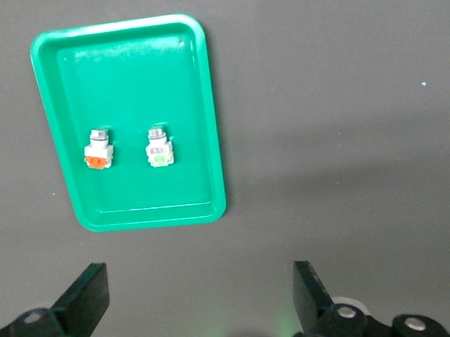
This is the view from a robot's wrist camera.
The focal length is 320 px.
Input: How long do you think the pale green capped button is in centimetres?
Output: Roughly 6.3 centimetres.
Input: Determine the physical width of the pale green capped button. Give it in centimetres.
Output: 4.3 centimetres, roughly.
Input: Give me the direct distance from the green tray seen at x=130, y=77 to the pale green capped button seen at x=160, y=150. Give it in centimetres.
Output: ~12.5 centimetres
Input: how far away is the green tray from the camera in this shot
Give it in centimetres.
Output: Estimated at 50.3 centimetres.
